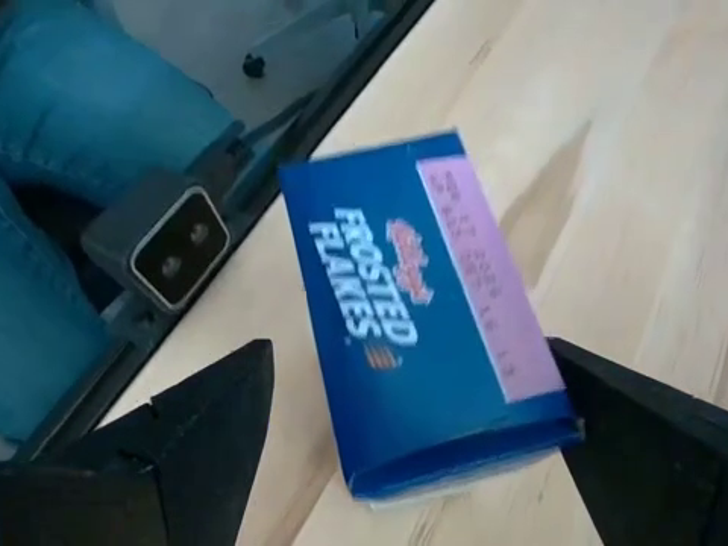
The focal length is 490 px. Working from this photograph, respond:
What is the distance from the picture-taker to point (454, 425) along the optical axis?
8.2 centimetres

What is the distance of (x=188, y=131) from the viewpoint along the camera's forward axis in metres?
0.576

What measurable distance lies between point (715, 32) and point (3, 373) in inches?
26.19

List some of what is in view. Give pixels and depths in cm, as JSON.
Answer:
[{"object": "blue cereal box", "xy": [423, 310], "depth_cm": 9.2}]

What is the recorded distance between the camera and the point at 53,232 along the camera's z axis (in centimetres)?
61.8

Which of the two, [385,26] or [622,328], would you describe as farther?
[385,26]

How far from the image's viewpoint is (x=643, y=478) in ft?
0.234

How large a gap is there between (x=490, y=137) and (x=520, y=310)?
199mm

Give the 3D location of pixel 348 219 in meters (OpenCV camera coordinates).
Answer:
(-0.003, -0.011, 0.103)

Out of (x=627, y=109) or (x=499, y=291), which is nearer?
(x=499, y=291)

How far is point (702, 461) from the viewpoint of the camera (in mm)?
60

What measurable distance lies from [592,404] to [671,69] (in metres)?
0.289

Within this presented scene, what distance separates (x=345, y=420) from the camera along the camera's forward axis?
87 mm

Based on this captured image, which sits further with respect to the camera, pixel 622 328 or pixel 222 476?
pixel 622 328

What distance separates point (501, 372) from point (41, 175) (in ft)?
2.099

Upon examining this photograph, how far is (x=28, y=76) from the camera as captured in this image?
51.5cm

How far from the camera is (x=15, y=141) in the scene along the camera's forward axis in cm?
53.4

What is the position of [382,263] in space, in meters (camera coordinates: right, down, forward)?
(0.004, -0.002, 0.097)
